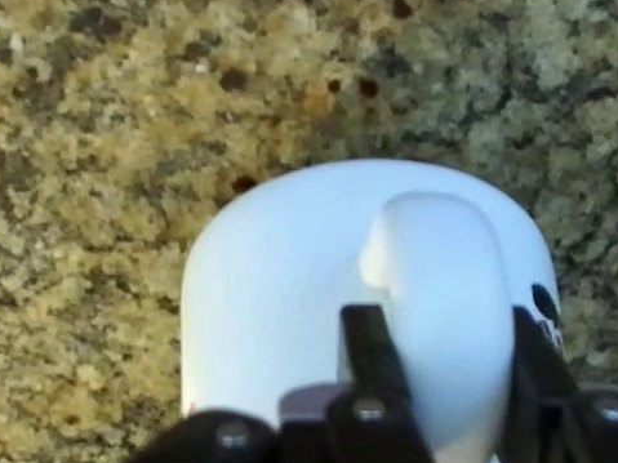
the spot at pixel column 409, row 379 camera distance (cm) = 14.9
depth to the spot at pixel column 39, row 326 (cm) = 29.7
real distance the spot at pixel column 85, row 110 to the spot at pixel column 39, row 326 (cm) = 7.7
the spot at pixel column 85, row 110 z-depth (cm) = 26.2
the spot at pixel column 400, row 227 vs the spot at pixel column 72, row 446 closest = spot at pixel column 400, row 227
